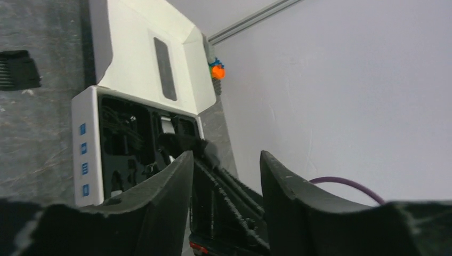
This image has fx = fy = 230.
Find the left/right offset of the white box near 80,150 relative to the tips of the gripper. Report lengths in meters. About 0.213m left.
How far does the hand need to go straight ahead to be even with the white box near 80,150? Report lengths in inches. It's 4.2in.
